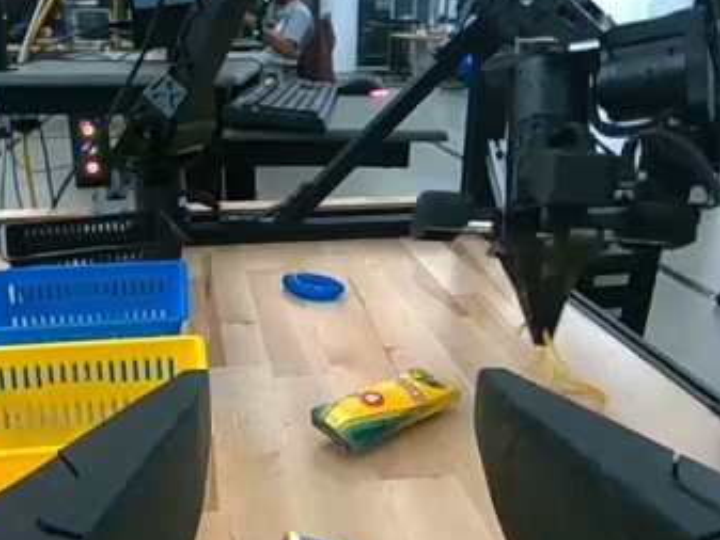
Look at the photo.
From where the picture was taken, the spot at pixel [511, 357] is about 52.7 centimetres away.
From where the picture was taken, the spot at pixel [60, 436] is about 39.0 centimetres away.
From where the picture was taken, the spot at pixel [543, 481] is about 8.8 centimetres away.
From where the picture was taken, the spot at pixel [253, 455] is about 39.3 centimetres away.
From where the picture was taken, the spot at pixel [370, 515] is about 35.2 centimetres away.
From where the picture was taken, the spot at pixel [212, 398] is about 45.2 centimetres away.
